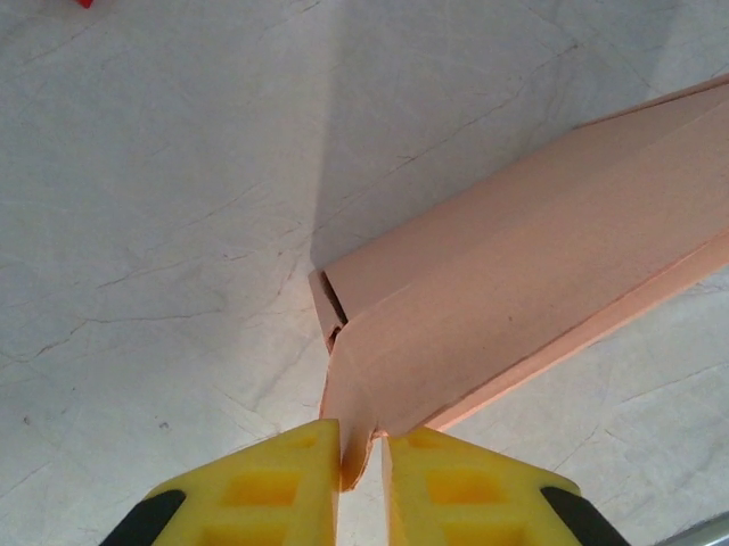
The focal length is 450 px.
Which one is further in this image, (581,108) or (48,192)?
(581,108)

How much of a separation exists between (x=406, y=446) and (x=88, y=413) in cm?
19.2

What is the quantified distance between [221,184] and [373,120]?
0.075 m

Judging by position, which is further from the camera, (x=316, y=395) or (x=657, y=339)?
(x=657, y=339)

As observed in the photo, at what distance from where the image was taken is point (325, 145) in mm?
205

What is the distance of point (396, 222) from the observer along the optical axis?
21.4cm

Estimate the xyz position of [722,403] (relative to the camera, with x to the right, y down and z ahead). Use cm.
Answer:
(20.7, 7.3, 25.2)

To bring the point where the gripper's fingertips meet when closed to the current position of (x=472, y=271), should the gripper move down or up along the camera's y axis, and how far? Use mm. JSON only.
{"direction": "up", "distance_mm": 36}

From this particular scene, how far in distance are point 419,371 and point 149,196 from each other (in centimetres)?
16.3

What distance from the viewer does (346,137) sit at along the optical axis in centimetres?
20.6

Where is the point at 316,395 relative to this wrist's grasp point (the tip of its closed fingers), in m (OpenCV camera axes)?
(-0.021, 0.024, 0.127)

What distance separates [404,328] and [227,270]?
0.130 m

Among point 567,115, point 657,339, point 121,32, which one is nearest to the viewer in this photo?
point 121,32

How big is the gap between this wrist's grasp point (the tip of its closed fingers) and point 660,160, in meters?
0.099

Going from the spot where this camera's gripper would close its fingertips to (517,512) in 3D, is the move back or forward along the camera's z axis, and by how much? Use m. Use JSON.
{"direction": "back", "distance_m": 0.035}

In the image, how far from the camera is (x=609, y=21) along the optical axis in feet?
0.700

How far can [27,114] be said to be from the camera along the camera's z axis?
18.8 centimetres

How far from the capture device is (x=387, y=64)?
20.3 centimetres

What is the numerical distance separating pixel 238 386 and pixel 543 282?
164mm

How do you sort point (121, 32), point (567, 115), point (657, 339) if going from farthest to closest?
point (657, 339) → point (567, 115) → point (121, 32)

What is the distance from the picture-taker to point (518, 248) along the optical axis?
10.9cm

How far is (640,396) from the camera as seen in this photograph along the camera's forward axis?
244mm

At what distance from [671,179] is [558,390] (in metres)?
0.162

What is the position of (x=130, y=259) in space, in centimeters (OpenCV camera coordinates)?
(-10.3, -0.7, 20.1)

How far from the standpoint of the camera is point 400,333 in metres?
0.098

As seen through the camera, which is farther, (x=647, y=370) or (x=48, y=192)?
(x=647, y=370)

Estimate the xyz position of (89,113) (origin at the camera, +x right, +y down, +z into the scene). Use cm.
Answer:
(-11.6, -7.0, 19.1)
